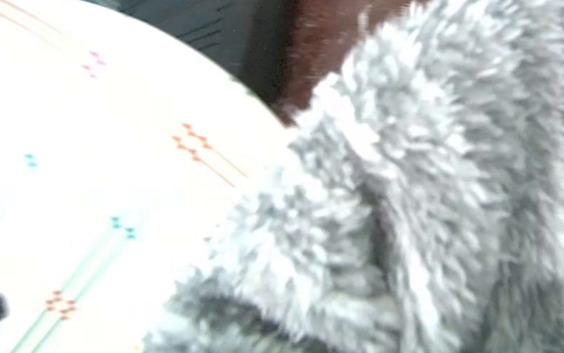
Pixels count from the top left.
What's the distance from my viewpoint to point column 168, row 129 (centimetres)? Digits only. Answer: 22.2
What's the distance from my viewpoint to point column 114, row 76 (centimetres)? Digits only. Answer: 21.6
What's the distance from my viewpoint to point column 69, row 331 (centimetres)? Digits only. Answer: 29.5
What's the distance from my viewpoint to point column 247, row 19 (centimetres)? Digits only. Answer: 57.4
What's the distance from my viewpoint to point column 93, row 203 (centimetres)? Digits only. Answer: 25.2
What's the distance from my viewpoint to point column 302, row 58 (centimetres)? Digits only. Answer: 59.9
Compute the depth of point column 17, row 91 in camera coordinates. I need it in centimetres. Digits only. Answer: 22.9
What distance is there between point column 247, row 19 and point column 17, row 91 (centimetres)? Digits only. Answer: 37.8
